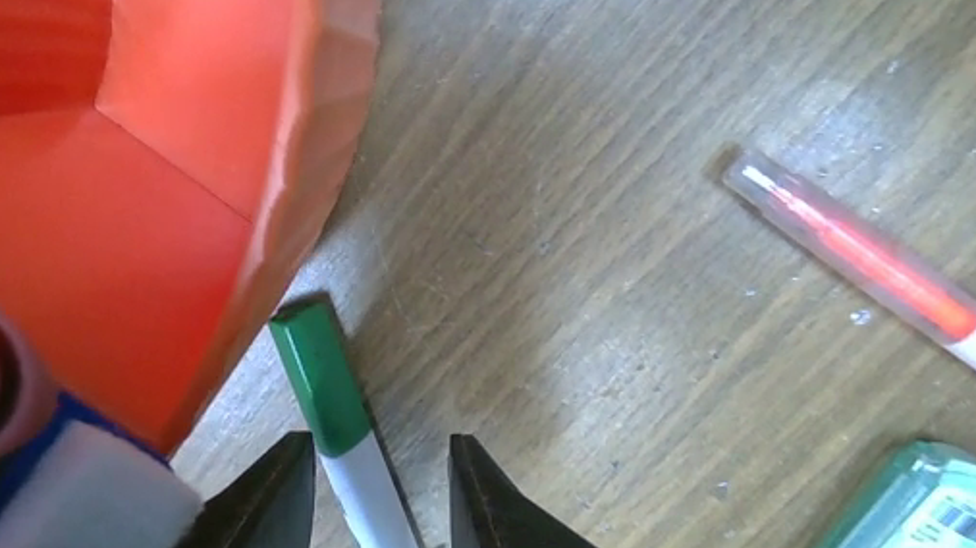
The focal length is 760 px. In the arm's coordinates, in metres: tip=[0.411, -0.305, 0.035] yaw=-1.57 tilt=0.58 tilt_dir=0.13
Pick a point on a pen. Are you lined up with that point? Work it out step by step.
Pen: pixel (799, 209)
Going straight down, the gripper lands at: (389, 418)
Gap right in the image ≈ 0.077 m
Gap up in the image ≈ 0.047 m
Image right, in the arm's axes = (cos(yaw), sin(yaw)) = (cos(-1.57), sin(-1.57)) = (0.001, -1.000)
Image up, in the arm's axes = (-sin(yaw), cos(yaw)) = (1.000, 0.001)
Move = gap right × image right + gap up × image up = 0.077 × (0.001, -1.000) + 0.047 × (1.000, 0.001) = (0.047, -0.077) m
Target = tip + move = (0.411, -0.305) + (0.047, -0.077) = (0.458, -0.382) m
Distance to move = √(0.047² + (-0.077)²) = 0.090 m
Lined up (within 0.02 m)? 0.090 ≥ 0.02, so no
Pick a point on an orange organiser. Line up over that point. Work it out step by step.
Orange organiser: pixel (83, 95)
Going straight down, the gripper lands at: (389, 418)
Gap right in the image ≈ -0.056 m
Gap up in the image ≈ 0.067 m
Image right, in the arm's axes = (cos(yaw), sin(yaw)) = (cos(-1.57), sin(-1.57)) = (0.001, -1.000)
Image up, in the arm's axes = (-sin(yaw), cos(yaw)) = (1.000, 0.001)
Move = gap right × image right + gap up × image up = -0.056 × (0.001, -1.000) + 0.067 × (1.000, 0.001) = (0.067, 0.056) m
Target = tip + move = (0.411, -0.305) + (0.067, 0.056) = (0.478, -0.249) m
Distance to move = √(0.067² + 0.056²) = 0.087 m
Lined up to begin with (within 0.02 m)? 0.087 ≥ 0.02, so no
